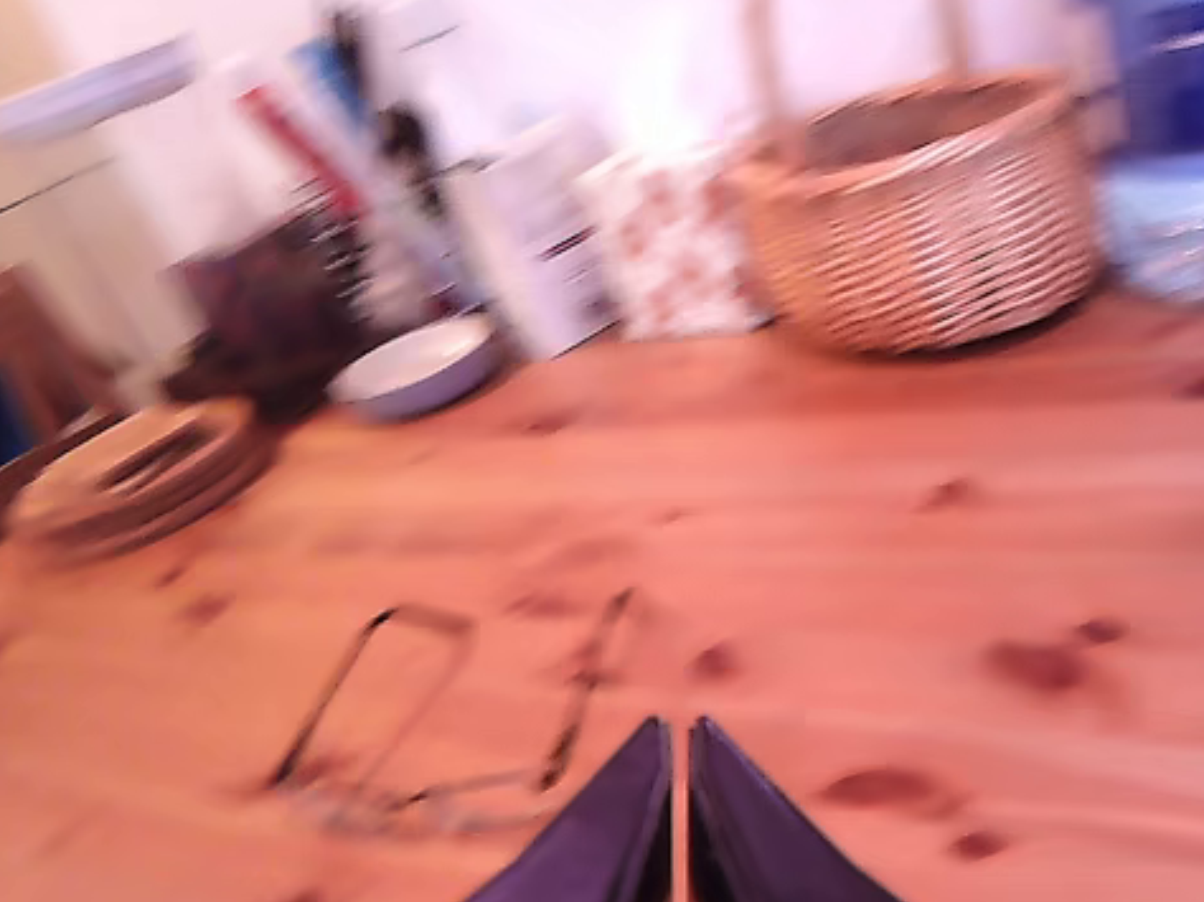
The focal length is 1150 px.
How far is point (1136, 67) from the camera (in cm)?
58.3
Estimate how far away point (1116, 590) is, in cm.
45.0
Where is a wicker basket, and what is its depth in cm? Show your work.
Location: (923, 214)
Edge pixels: (765, 132), (1070, 98)
Size in pixels = √((1070 − 765)² + (132 − 98)²) = 307 px
True size ≈ 16.7 cm
Depth = focal length × true size ÷ size in pixels = 1150 × 16.7 ÷ 307 = 62.6 cm
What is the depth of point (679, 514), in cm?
61.4
